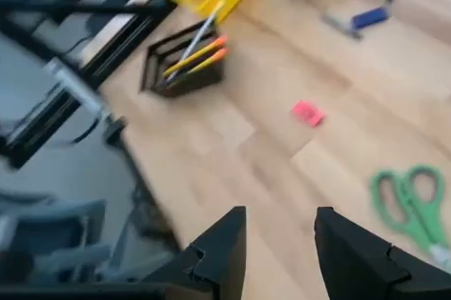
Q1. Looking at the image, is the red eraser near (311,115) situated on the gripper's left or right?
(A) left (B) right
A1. (B)

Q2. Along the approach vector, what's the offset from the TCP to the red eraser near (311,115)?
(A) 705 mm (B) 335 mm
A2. (B)

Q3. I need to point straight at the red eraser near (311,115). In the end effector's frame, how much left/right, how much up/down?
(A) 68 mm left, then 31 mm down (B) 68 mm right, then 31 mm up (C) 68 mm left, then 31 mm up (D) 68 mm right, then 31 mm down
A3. (D)

